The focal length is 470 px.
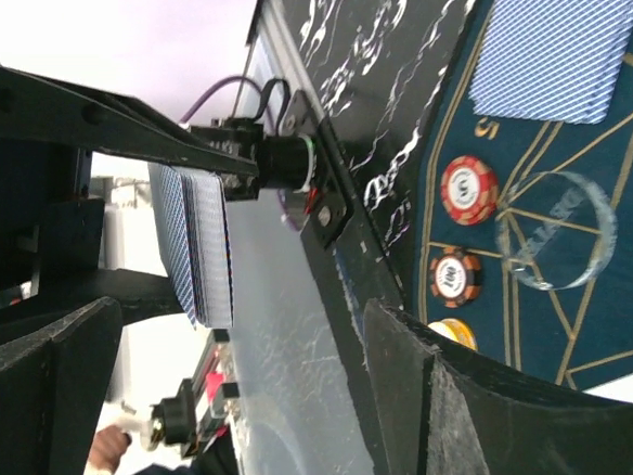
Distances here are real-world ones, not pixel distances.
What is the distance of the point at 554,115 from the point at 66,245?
0.857 feet

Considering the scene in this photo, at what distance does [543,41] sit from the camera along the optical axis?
27.4 cm

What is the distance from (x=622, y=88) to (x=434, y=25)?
0.536ft

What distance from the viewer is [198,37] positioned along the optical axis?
0.707m

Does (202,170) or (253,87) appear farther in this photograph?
(253,87)

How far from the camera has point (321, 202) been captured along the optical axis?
524mm

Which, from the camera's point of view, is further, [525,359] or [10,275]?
[525,359]

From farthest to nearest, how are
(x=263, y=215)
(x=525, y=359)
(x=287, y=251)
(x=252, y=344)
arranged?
(x=252, y=344) → (x=263, y=215) → (x=287, y=251) → (x=525, y=359)

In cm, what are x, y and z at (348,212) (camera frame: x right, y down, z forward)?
(3.0, -2.5, 47.3)

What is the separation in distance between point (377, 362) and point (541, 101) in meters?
0.209

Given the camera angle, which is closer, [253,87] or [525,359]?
[525,359]

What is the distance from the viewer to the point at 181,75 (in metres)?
0.746

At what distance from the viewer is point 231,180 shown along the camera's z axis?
464 mm

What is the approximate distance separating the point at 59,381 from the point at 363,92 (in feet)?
1.328

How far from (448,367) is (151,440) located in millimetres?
1088

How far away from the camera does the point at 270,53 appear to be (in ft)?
2.223

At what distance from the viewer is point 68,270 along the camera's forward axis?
0.218 meters

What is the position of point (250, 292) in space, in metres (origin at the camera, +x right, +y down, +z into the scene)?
(-0.107, 0.089, 0.752)

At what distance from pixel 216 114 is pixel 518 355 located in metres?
0.703

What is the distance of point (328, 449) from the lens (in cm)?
50.7

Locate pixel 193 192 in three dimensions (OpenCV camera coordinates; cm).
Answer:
(-4.6, -1.7, 17.2)

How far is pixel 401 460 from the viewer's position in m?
0.111

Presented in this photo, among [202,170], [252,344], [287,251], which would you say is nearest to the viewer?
[202,170]
